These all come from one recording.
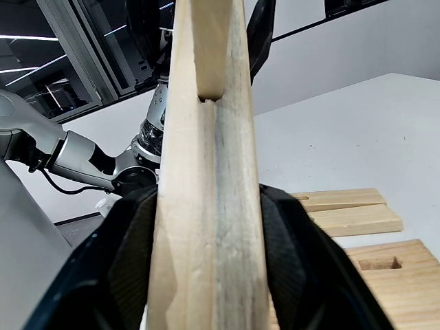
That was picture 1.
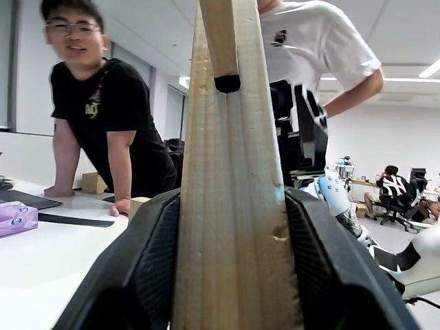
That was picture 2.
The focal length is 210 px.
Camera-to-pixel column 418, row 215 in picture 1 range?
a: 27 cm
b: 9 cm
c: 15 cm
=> a
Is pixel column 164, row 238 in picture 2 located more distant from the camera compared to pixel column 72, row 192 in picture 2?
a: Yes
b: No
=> b
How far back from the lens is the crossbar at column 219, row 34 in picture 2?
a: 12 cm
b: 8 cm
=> b
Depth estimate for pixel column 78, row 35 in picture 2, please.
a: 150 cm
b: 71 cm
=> b
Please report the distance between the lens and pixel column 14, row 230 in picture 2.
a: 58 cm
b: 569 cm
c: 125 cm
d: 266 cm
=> a
